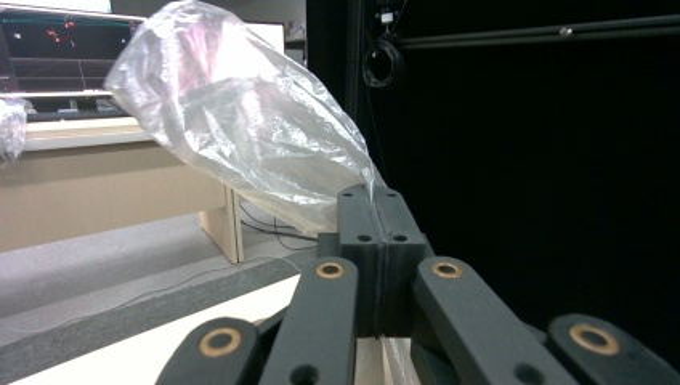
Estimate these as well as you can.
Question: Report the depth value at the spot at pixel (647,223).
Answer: 81.7 centimetres

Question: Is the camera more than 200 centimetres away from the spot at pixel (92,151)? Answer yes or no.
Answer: No

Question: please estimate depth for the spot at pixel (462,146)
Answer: 118.8 centimetres

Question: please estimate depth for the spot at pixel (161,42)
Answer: 14.0 centimetres

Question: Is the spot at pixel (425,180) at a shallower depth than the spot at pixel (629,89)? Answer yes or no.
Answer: No

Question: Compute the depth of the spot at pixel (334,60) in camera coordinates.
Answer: 143.9 centimetres

